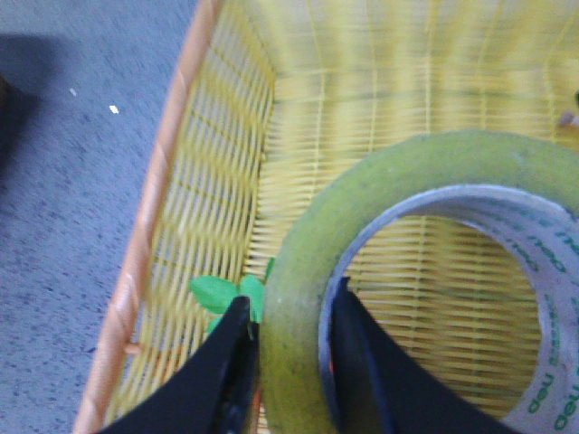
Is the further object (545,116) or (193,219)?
(545,116)

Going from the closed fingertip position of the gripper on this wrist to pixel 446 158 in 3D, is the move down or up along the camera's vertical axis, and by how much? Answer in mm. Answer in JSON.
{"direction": "up", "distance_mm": 44}

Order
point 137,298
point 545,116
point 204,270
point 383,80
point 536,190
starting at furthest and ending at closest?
point 383,80 → point 545,116 → point 204,270 → point 137,298 → point 536,190

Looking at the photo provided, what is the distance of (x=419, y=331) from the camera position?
0.252 metres

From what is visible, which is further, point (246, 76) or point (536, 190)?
point (246, 76)

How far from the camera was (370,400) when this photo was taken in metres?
0.072

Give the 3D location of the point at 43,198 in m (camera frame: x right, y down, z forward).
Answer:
(-0.183, -0.006, 0.338)

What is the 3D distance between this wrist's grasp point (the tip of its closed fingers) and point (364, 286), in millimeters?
156

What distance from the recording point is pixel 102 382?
21.6 centimetres

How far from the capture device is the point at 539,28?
0.933 feet

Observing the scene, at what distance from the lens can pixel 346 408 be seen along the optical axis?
99 mm

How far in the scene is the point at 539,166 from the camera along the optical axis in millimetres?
109

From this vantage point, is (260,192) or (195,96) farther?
(260,192)

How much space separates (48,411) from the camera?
10.76 inches

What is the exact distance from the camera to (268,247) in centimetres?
28.3

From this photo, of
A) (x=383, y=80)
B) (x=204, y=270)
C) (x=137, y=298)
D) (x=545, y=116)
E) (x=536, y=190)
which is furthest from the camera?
(x=383, y=80)

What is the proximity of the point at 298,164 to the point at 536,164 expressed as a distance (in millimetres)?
204

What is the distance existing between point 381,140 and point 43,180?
0.256 metres

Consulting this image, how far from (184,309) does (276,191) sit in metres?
0.098

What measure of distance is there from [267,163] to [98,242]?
13.1 cm

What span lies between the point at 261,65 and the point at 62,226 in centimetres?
18.3

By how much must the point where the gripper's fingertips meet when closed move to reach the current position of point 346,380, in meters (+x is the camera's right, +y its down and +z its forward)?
(0.010, 0.005, -0.021)

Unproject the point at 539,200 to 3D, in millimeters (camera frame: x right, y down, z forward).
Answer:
(61, -2, 109)

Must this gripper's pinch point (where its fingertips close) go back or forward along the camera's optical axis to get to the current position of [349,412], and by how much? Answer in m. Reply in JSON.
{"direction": "back", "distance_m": 0.021}

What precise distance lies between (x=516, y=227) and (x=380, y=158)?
0.054m

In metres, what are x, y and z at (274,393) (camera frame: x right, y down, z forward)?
(-0.003, 0.043, 0.104)

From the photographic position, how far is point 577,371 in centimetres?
13.4
